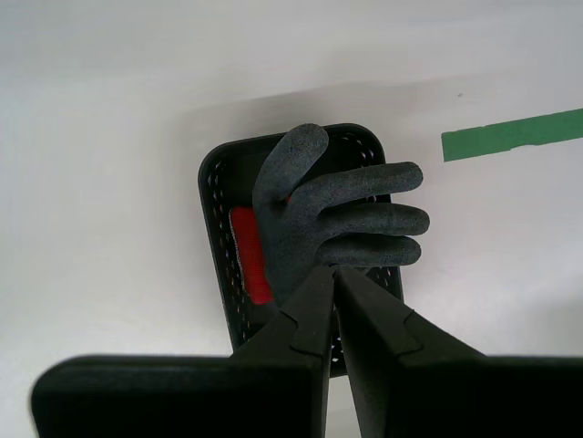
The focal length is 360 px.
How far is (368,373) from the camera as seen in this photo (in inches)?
2.77

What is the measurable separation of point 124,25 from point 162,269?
0.701 ft

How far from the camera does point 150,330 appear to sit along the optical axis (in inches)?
13.19

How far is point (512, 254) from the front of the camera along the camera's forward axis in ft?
1.091

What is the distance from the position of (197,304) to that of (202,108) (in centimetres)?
17.8

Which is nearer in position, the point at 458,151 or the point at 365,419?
the point at 365,419

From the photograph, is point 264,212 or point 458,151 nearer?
point 264,212

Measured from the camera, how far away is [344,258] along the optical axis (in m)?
0.225

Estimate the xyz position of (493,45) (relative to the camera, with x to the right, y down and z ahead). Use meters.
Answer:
(0.172, -0.151, 0.303)

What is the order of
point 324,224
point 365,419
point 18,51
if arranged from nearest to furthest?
point 365,419, point 324,224, point 18,51

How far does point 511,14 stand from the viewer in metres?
0.299

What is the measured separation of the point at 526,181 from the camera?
1.057 feet

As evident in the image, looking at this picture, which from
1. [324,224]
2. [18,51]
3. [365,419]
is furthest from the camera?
[18,51]

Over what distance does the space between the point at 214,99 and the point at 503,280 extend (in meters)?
0.315

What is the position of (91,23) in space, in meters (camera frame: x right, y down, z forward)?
(-0.170, -0.166, 0.297)

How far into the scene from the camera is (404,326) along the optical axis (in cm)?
6.6

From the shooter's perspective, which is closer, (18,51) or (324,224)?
(324,224)

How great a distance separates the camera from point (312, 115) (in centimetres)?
31.1

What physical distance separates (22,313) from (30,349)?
3.6cm

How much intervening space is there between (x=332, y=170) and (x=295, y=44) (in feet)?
0.364

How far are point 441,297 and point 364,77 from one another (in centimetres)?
21.4

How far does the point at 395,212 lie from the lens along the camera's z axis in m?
0.217

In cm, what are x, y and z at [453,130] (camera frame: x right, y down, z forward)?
(14.2, -8.0, 31.4)
